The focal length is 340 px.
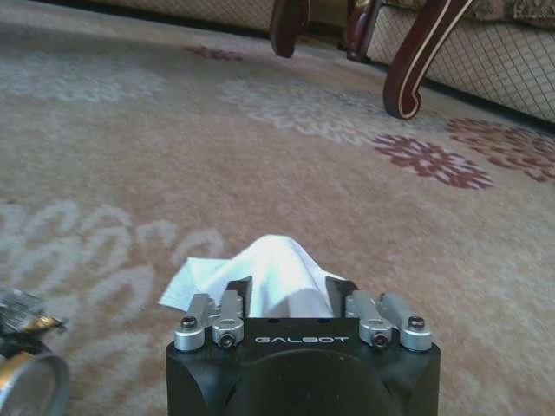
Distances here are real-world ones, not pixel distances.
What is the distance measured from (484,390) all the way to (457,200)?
308 mm

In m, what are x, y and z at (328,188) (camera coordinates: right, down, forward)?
(0.068, -0.027, 0.427)

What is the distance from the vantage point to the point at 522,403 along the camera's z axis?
219mm

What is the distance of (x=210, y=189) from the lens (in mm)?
370

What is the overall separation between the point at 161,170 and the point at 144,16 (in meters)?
1.43

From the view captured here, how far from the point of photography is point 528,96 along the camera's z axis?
1011 mm

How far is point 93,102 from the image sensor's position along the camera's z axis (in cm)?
51.9

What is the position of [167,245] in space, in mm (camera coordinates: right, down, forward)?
(-88, 29, 281)

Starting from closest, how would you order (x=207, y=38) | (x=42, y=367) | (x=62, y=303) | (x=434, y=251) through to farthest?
(x=42, y=367) → (x=62, y=303) → (x=434, y=251) → (x=207, y=38)

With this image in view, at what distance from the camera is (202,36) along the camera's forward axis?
4.517 ft

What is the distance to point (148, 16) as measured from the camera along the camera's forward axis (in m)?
1.48

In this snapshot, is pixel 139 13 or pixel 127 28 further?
pixel 139 13

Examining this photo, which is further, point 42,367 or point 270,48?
point 270,48

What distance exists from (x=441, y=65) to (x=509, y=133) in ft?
1.48

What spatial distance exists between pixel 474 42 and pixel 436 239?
42.42 inches

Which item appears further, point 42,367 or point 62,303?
point 62,303

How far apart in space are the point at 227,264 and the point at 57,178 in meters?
0.22

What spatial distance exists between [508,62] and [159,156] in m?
1.14

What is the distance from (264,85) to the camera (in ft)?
2.75

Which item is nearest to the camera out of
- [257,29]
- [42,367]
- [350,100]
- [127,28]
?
[42,367]

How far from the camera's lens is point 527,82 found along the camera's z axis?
1.01m

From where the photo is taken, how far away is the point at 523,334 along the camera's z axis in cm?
27.2

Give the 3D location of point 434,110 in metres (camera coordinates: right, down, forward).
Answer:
(0.478, -0.296, 1.001)
